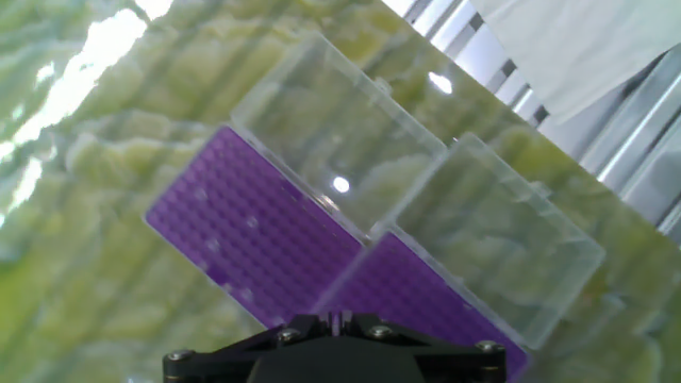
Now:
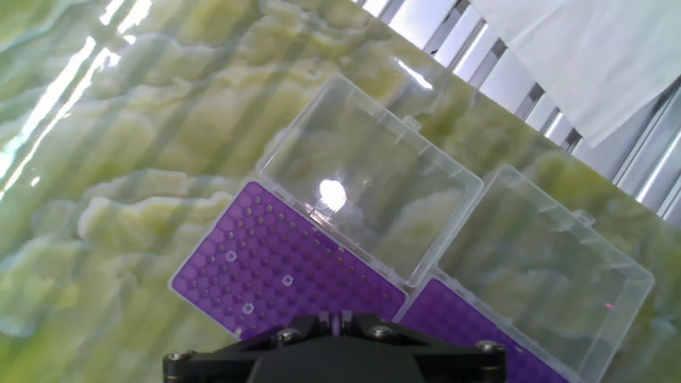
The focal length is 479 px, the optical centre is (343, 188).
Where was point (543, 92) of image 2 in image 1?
[515, 68]
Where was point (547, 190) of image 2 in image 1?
[509, 162]
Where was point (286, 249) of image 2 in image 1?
[253, 193]
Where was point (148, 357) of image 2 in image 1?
[124, 288]
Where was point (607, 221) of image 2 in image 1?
[566, 197]
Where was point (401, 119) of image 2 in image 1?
[376, 83]
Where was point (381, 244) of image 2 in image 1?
[346, 199]
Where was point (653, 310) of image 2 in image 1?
[604, 285]
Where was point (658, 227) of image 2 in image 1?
[616, 207]
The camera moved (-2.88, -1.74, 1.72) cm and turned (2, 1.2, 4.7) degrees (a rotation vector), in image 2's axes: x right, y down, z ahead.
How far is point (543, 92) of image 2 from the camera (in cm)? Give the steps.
Match in image 1: (515, 68)
Lens distortion: small
Without the rotation = (515, 68) rotated by (-2, -1.2, -4.7) degrees = (493, 73)
Shift in x = 493 − 543 = -50 px
Pixels from centre = 493 − 343 = 150 px
Depth = (focal length × move right − pixels from centre × move ahead) ÷ shift = (479 × (-2.88) − 150 × 1.72) ÷ (-50) = (-1379.52 − 258) ÷ (-50) = -1637.52 ÷ (-50) = 32.8 cm
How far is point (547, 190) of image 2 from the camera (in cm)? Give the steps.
Match in image 1: (509, 162)
Lens distortion: small
Without the rotation = (509, 162) rotated by (-2, -1.2, -4.7) degrees = (496, 166)
Shift in x = 496 − 547 = -51 px
Pixels from centre = 496 − 343 = 153 px
Depth = (focal length × move right − pixels from centre × move ahead) ÷ shift = (479 × (-2.88) − 153 × 1.72) ÷ (-51) = (-1379.52 − 263.16) ÷ (-51) = -1642.68 ÷ (-51) = 32.2 cm
